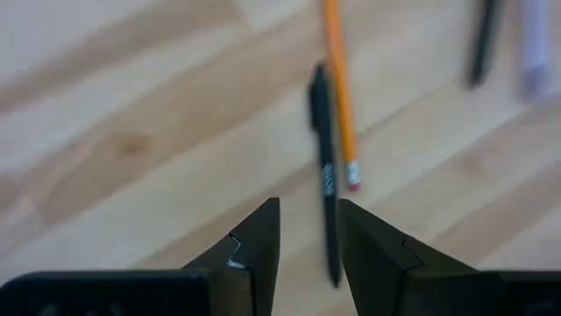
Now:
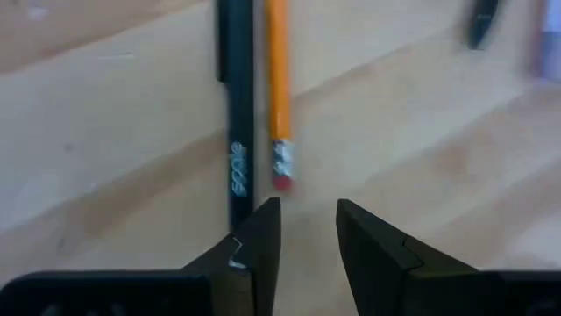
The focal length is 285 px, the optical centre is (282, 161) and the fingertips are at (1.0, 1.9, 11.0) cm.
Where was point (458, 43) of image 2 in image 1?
[461, 87]
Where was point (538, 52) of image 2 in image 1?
[522, 85]
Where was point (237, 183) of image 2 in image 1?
[329, 188]
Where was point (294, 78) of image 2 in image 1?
[357, 121]
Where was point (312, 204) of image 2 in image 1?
[373, 199]
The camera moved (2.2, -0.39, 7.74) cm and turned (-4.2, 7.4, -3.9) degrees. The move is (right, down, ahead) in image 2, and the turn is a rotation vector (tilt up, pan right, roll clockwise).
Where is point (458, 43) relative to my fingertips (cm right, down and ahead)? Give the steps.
Same point in image 1: (461, 87)
Lens distortion: small
With the camera's turn undone = (461, 87) rotated by (4.2, -7.4, 3.9) degrees = (421, 81)
Shift in y = 81 − 43 = 38 px
Pixels from centre = 81 − 161 = -80 px
Depth = (focal length × move down − pixels from centre × move ahead) / shift = (285 × (-0.39) − (-80) × 7.74) / 38 = (-111.15 − (-619.2)) / 38 = 508.05 / 38 = 13.4 cm
Right of the camera = (x − centre x) × depth / focal length = (458 − 282) × 13.4 / 285 = 8.3 cm
Down from the camera = (y − centre y) × depth / focal length = (43 − 161) × 13.4 / 285 = -5.5 cm
From the fingertips = (right, down, depth) − fingertips = (8.3, -5.5, 13.4) − (1.0, 1.9, 11.0) = (7.3, -7.4, 2.4) cm
Between the fingers? no
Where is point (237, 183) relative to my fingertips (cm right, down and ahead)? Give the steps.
Same point in image 1: (329, 188)
Lens distortion: small
With the camera's turn undone = (329, 188) rotated by (4.2, -7.4, 3.9) degrees = (290, 169)
Shift in x = 290 − 237 = 53 px
Pixels from centre = 290 − 282 = 8 px
Depth = (focal length × move right − pixels from centre × move ahead) / shift = (285 × 2.2 − 8 × 7.74) / 53 = (627 − 61.92) / 53 = 565.08 / 53 = 10.7 cm
Right of the camera = (x − centre x) × depth / focal length = (237 − 282) × 10.7 / 285 = -1.7 cm
Down from the camera = (y − centre y) × depth / focal length = (183 − 161) × 10.7 / 285 = 0.8 cm
From the fingertips = (right, down, depth) − fingertips = (-1.7, 0.8, 10.7) − (1.0, 1.9, 11.0) = (-2.7, -1.1, -0.3) cm
Between the fingers? maybe
